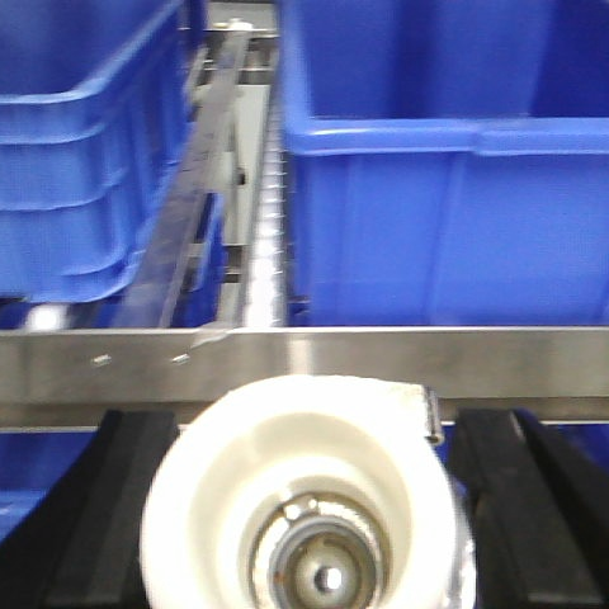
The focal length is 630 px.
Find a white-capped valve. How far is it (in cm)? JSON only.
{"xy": [288, 489], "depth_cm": 11.0}
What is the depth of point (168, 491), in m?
0.091
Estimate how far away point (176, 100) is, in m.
0.709
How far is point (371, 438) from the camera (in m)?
0.109
